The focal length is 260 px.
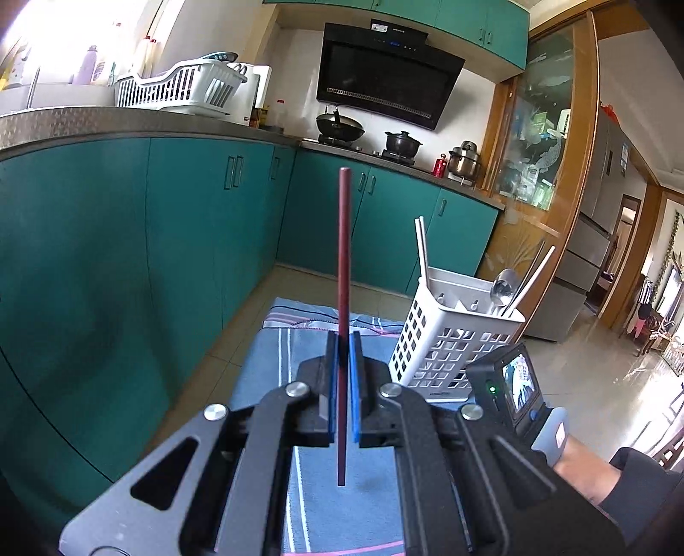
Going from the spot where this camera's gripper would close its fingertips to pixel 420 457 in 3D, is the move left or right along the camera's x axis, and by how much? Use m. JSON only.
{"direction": "right", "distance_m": 0.019}

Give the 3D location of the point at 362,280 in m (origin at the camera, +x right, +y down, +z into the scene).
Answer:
(0.124, 0.053, 1.619)

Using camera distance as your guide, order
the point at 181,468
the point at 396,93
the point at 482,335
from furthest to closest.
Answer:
the point at 396,93
the point at 482,335
the point at 181,468

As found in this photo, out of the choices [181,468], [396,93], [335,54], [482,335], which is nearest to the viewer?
[181,468]

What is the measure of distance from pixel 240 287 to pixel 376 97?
149.8 cm

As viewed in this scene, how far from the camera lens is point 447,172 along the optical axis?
1733 mm

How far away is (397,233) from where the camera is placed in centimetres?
147.9

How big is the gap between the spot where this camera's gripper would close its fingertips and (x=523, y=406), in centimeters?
16.7

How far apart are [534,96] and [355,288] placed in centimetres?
174.7

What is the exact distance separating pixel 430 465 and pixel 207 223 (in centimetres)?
72.6

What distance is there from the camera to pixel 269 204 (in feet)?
3.76

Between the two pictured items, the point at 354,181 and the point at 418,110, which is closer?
the point at 354,181

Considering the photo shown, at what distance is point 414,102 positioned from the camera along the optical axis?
1479mm

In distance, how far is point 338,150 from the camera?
1.29m

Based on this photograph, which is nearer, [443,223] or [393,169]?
[393,169]

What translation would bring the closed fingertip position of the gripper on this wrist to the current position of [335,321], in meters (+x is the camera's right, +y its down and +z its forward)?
(-0.011, 0.049, 0.309)

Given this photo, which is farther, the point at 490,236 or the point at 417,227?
the point at 490,236

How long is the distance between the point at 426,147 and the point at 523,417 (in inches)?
75.56

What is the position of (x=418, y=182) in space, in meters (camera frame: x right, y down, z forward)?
(0.420, -0.487, 1.345)

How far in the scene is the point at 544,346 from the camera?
1490mm

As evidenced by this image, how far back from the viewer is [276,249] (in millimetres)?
1507

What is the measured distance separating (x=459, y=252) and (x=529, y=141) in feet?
2.81

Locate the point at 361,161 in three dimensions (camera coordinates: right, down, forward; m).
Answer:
(0.103, -0.587, 1.321)

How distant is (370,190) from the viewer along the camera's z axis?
1.39 meters

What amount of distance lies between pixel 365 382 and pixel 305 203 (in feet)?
4.72

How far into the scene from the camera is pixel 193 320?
0.67 meters

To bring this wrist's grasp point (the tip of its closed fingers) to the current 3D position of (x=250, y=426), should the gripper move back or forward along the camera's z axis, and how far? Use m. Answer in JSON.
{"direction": "back", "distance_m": 0.066}
